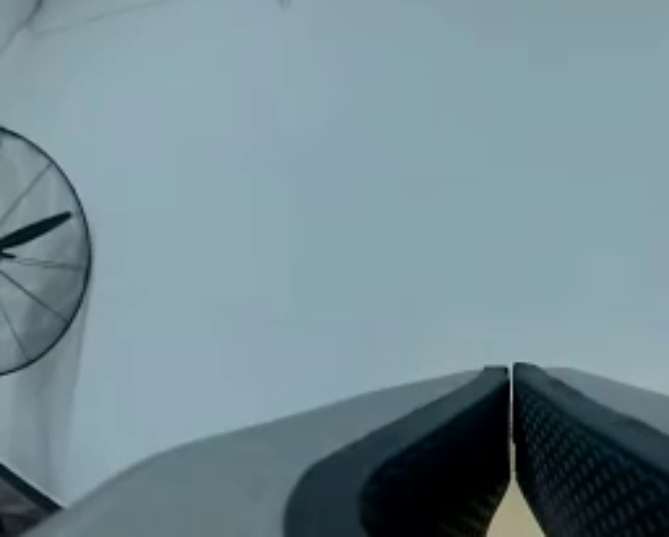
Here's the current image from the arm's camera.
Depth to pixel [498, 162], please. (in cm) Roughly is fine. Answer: Approximately 94 cm
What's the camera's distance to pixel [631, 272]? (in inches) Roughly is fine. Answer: Approximately 32 in
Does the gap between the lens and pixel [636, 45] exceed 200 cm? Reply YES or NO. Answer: NO
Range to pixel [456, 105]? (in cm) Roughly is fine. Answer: Approximately 99 cm
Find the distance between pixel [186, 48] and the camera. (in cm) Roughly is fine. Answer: Approximately 136 cm
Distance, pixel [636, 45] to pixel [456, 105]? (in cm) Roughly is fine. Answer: Approximately 60 cm
